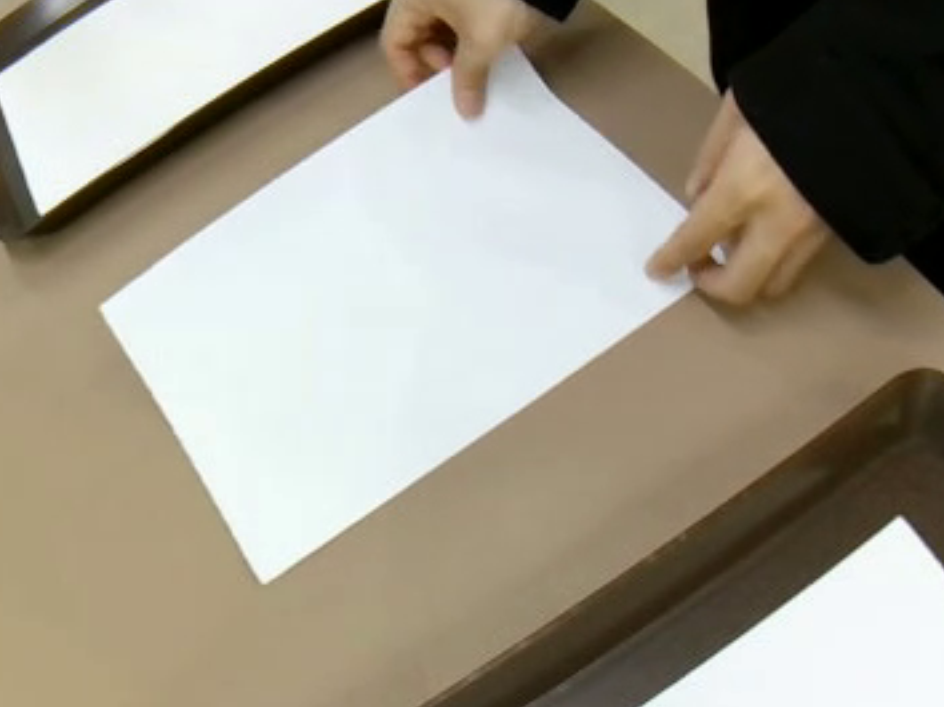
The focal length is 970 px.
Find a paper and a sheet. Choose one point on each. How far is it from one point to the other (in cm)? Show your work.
Paper: pixel (430, 270), depth ≈ 52.7 cm
Sheet: pixel (228, 9), depth ≈ 68.0 cm
Gap in the image plane ≈ 28.5 cm
Depth gap = 68.0 - 52.7 = 15.3 cm
Straight-line distance = √(gap in the image plane² + depth gap²) = √(28.5² + 15.3²) = 32.3 cm
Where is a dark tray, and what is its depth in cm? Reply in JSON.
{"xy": [916, 454], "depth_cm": 39.7}
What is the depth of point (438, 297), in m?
0.519
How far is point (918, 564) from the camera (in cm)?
37.8
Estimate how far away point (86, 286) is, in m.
0.607
